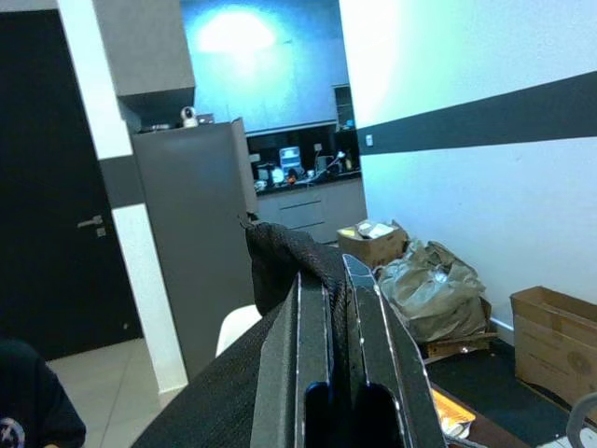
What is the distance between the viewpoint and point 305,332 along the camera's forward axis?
77mm

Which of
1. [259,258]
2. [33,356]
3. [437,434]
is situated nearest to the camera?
[437,434]

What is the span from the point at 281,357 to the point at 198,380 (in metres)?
0.04

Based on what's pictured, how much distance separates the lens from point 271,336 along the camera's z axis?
78 mm

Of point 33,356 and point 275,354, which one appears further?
point 33,356

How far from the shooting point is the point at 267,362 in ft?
0.24

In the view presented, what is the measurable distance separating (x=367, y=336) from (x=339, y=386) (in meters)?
0.01

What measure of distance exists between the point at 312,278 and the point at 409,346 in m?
0.03

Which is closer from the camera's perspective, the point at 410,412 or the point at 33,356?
the point at 410,412

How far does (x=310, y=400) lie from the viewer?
0.221 feet

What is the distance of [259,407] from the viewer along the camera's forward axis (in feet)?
0.21

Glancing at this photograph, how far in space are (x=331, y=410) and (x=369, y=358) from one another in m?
0.01

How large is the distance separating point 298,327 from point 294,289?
0.01 meters

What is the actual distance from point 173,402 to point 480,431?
0.66 metres

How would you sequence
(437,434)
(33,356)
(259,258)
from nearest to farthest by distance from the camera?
(437,434) < (259,258) < (33,356)

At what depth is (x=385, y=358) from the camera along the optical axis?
0.07m

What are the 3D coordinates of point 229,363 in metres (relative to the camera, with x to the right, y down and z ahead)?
(-0.019, 0.037, 0.098)

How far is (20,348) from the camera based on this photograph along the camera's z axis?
845mm

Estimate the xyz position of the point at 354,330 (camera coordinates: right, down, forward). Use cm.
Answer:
(1.1, 2.2, 7.8)

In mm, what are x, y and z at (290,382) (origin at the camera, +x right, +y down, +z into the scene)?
(-2, 29, 68)

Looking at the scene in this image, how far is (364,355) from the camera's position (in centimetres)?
7.1

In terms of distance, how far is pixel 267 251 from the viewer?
118mm
